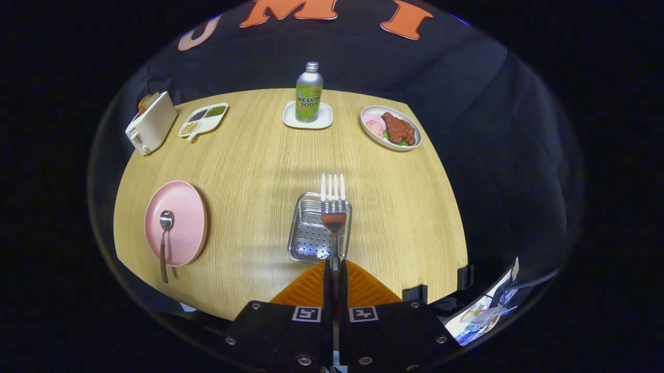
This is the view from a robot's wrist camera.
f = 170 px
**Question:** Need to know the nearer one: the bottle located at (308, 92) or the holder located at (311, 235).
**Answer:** The holder.

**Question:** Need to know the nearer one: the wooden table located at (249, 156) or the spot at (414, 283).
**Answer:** The spot at (414, 283).

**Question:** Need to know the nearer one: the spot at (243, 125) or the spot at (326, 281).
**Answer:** The spot at (326, 281).

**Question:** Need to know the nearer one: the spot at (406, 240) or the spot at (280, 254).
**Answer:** The spot at (280, 254).

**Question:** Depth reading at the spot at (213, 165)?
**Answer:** 33.0 cm.

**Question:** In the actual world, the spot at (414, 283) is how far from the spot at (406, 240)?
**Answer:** 11.3 cm.

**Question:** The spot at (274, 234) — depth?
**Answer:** 29.1 cm.

